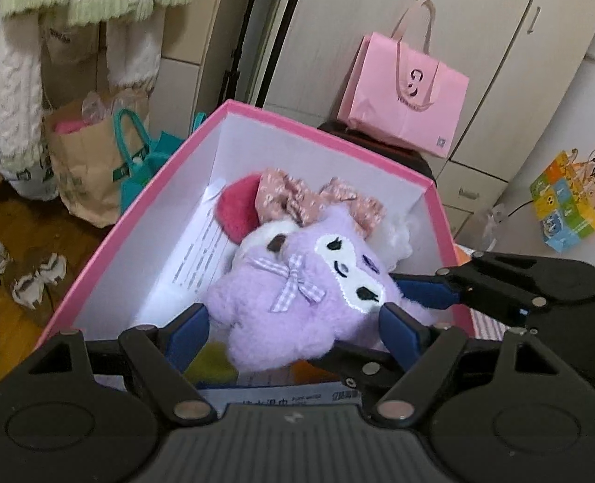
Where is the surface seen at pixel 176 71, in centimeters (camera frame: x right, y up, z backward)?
(-37.8, 52.9, -94.7)

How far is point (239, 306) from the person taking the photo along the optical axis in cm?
14.3

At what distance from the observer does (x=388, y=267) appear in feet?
0.939

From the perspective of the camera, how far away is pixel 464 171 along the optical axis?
1145mm

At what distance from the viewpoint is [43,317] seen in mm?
753

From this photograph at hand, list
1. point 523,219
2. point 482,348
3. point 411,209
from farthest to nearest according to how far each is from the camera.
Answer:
point 523,219, point 411,209, point 482,348

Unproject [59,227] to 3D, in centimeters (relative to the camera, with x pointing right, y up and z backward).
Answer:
(-79.6, 4.1, -96.7)

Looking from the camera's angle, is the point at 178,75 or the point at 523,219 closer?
the point at 178,75

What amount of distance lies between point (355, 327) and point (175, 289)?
164mm

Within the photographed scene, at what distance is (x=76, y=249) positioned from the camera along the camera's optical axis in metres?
0.937

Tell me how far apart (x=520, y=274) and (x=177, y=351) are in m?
0.165

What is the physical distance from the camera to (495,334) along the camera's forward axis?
0.344 meters

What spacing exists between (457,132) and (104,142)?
3.470 feet

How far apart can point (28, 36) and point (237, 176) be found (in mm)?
526

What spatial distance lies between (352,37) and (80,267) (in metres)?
1.027

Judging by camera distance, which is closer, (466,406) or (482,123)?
(466,406)

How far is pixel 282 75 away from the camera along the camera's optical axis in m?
0.878

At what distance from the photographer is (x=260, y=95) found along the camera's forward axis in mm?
718

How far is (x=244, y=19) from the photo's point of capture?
977mm

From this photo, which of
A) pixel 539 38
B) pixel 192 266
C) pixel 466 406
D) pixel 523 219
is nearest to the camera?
pixel 466 406

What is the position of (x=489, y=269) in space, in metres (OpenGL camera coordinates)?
(0.108, -0.017, -0.173)

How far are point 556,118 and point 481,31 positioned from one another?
499mm

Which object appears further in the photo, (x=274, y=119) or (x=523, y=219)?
(x=523, y=219)
